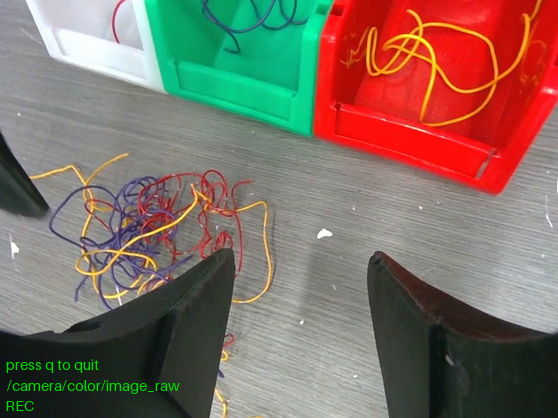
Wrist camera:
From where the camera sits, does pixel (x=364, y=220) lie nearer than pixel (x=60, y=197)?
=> Yes
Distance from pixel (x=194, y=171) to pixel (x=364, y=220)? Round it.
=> 14 cm
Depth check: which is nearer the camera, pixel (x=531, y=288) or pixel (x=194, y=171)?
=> Pixel (x=531, y=288)
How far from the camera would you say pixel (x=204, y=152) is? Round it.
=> 31 cm
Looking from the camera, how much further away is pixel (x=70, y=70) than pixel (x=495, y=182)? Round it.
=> 16 cm
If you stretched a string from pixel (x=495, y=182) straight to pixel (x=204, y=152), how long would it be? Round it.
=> 21 cm
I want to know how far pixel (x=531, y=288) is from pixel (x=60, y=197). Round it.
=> 37 cm
